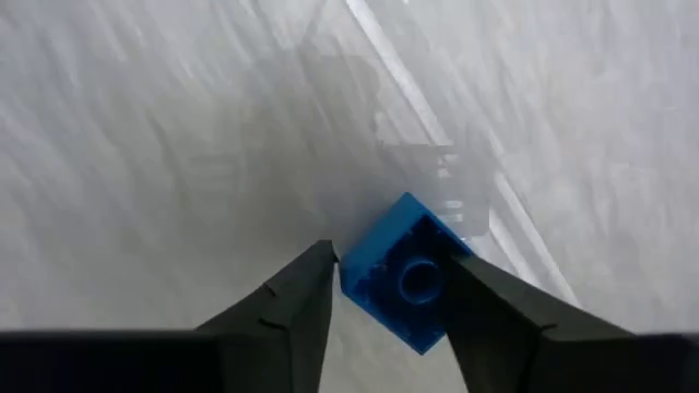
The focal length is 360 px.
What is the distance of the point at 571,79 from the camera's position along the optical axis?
0.345ft

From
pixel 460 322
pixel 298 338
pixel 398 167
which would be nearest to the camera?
pixel 298 338

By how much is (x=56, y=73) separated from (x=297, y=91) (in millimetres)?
67

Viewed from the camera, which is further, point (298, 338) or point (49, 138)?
point (49, 138)

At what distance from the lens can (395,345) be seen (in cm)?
12.4

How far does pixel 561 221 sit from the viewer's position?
0.116 metres

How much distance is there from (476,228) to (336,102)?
60mm

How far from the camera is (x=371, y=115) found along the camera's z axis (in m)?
0.105

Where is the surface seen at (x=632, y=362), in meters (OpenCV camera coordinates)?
(0.033, 0.020, 0.041)

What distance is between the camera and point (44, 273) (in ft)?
0.365

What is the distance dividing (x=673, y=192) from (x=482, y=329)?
9.2 cm

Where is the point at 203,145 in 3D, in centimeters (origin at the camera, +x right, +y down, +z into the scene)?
(-4.3, -1.5, 10.4)

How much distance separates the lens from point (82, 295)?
0.373 feet

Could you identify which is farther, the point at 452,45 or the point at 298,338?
the point at 452,45

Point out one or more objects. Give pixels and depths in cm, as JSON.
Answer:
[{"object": "small blue block", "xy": [403, 272], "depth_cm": 9.1}]

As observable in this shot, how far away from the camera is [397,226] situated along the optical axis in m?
0.098

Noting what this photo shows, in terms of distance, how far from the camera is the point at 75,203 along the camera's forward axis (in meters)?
0.106
